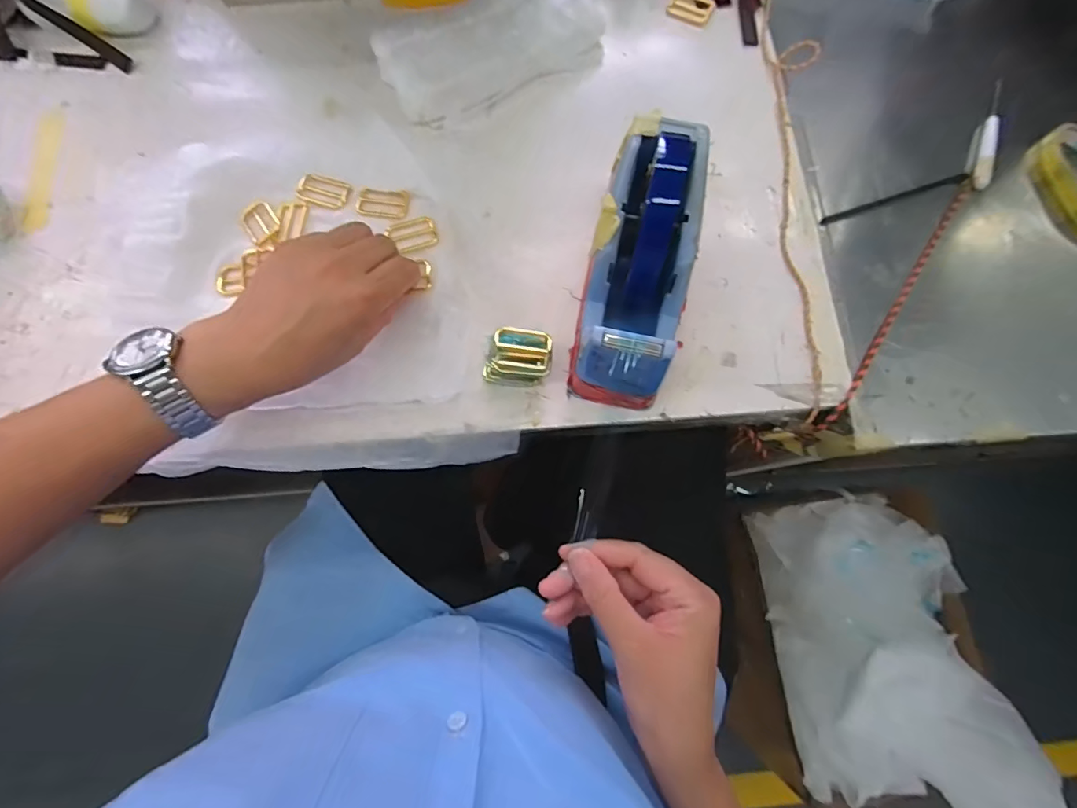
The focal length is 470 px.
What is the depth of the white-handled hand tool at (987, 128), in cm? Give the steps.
Opposite edges: (998, 79), (981, 191)
True size across the view ≈ 10.7 cm
Apparent size = √((998 − 981)² + (191 − 79)²) = 113 px
Distance = focal length × true size / apparent size = 470 × 10.7 / 113 = 44.5 cm
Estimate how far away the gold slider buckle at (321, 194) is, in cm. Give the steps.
Opposite edges: (297, 185), (348, 199)
True size across the view ≈ 4.8 cm
Apparent size = √((348 − 297)² + (199 − 185)²) = 53 px
Distance = focal length × true size / apparent size = 470 × 4.8 / 53 = 42.6 cm
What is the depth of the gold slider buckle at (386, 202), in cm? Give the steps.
Opposite edges: (355, 202), (409, 206)
True size across the view ≈ 4.9 cm
Apparent size = √((409 − 355)² + (206 − 202)²) = 54 px
Distance = focal length × true size / apparent size = 470 × 4.9 / 54 = 42.6 cm
